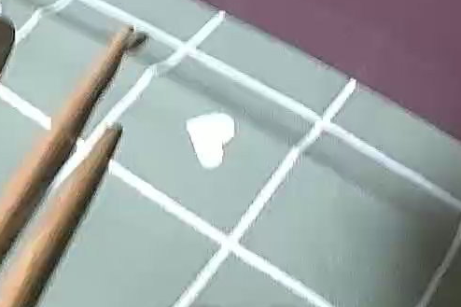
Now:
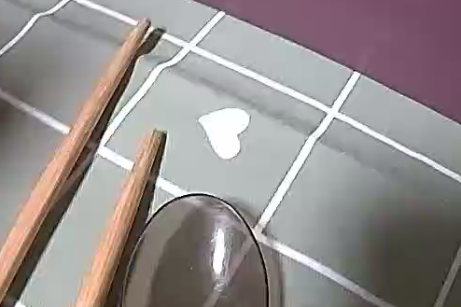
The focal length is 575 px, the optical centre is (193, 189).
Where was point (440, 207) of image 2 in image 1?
[422, 226]
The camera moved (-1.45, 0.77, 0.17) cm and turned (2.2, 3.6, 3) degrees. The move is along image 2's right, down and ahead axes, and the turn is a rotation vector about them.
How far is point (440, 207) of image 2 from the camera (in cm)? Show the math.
In image 1: (422, 226)
Lens distortion: too large to triangulate
Depth ≈ 14.6 cm
